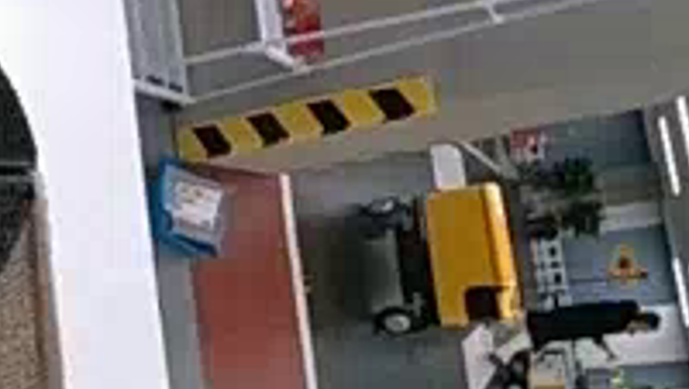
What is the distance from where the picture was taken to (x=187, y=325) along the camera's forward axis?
2.172 metres

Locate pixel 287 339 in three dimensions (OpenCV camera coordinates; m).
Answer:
(-0.230, 0.566, 2.944)

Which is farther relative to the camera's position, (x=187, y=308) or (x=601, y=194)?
(x=601, y=194)

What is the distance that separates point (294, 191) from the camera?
10.813ft

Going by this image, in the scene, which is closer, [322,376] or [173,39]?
[173,39]

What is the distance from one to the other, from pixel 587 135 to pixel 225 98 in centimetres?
1285.4

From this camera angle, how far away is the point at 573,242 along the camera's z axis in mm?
14207

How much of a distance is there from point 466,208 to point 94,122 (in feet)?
11.941

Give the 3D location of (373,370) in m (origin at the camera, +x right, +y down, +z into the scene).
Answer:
(0.143, 0.921, 3.985)

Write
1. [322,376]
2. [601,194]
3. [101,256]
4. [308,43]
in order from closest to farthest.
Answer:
1. [101,256]
2. [308,43]
3. [322,376]
4. [601,194]

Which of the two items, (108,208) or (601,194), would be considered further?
(601,194)

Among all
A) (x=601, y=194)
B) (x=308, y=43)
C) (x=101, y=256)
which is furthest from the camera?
(x=601, y=194)

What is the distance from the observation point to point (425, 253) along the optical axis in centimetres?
417.6

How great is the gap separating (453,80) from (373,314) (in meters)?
2.354

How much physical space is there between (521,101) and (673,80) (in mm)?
451

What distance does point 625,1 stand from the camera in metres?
1.900

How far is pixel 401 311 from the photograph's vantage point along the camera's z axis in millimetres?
4053

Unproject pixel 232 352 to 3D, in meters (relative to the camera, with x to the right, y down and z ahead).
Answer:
(-0.376, 0.524, 2.471)

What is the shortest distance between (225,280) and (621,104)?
1.428 metres

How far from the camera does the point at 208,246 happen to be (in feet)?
7.103

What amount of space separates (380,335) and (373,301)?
20.2 centimetres

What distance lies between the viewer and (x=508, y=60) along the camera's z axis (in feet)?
6.485

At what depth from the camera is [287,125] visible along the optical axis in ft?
7.126
